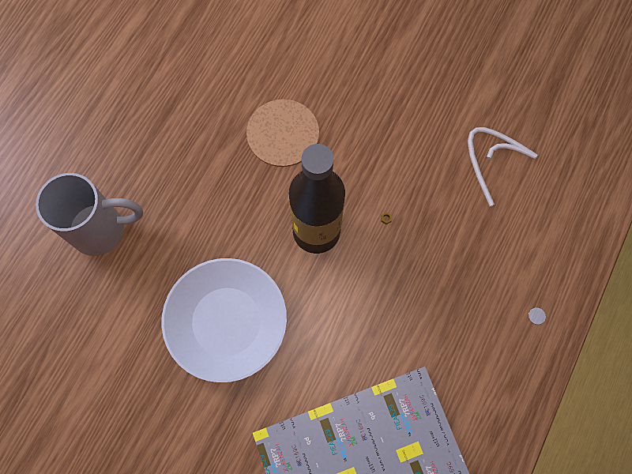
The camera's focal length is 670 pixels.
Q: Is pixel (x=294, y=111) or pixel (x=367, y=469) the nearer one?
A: Pixel (x=367, y=469)
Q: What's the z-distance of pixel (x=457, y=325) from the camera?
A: 32.1in
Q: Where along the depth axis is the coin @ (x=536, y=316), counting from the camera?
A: 32.2in
